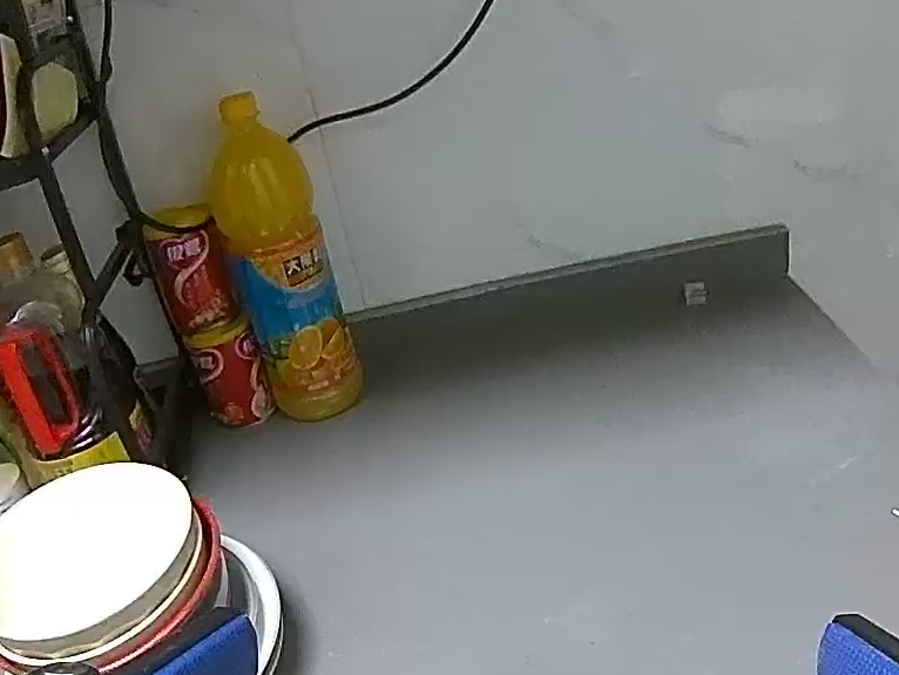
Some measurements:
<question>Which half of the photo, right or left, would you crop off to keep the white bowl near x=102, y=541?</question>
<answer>right</answer>
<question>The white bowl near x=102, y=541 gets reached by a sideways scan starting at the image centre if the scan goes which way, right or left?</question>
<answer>left</answer>
